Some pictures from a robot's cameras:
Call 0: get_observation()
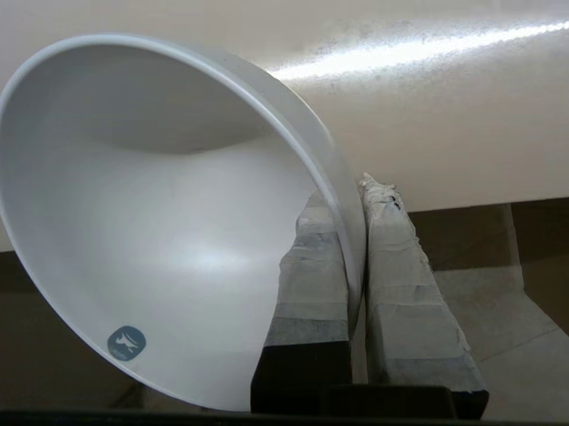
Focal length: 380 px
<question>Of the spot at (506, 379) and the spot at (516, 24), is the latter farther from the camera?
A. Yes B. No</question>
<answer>B.</answer>
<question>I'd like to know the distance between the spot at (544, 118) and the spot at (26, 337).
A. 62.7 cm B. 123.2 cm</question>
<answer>B.</answer>
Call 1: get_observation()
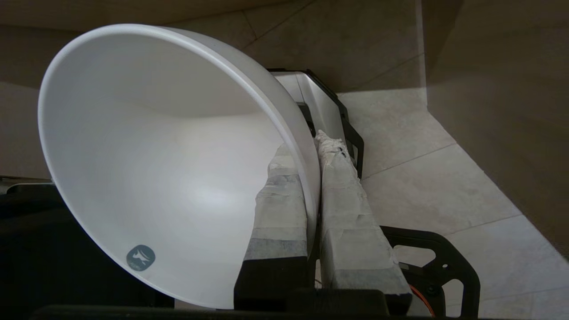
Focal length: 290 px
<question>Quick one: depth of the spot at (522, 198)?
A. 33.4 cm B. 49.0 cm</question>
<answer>A.</answer>
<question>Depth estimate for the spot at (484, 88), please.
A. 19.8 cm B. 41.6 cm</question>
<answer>B.</answer>
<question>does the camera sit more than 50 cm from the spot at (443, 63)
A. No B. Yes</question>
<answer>B.</answer>
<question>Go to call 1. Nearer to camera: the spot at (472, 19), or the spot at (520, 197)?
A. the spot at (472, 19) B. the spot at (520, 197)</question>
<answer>B.</answer>
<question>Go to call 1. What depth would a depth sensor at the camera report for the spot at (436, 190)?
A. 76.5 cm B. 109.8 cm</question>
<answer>B.</answer>
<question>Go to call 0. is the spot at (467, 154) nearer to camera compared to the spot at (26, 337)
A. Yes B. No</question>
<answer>A.</answer>
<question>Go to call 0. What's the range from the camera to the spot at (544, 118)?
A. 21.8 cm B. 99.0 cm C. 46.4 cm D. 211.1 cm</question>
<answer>A.</answer>
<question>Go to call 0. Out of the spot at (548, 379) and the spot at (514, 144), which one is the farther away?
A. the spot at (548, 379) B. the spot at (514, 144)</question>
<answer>A.</answer>
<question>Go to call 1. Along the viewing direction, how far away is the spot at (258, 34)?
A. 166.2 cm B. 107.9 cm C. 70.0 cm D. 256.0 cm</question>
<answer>B.</answer>
